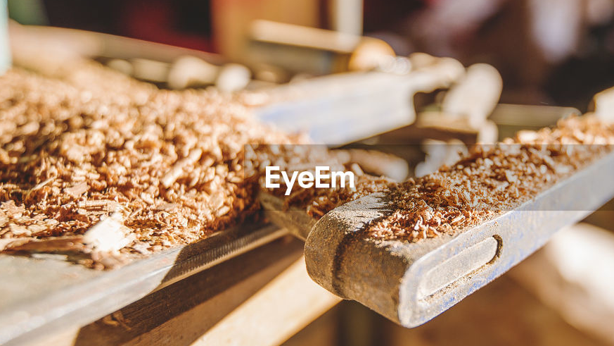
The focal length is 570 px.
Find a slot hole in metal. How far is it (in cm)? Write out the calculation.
Location: (459, 268)
Edge pixels: (417, 294), (503, 240)
Size in pixels = sqrt((503 - 417)**2 + (294 - 240)**2) = 102 px
Actual size ~ 4.0 cm
Distance from the camera = focal length * actual size / size in pixels = 570 * 4.0 / 102 = 22.4 cm
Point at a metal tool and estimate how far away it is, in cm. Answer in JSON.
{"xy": [475, 246], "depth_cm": 23.2}
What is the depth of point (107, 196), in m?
0.27
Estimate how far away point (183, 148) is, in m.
0.29
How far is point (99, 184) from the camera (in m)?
0.27
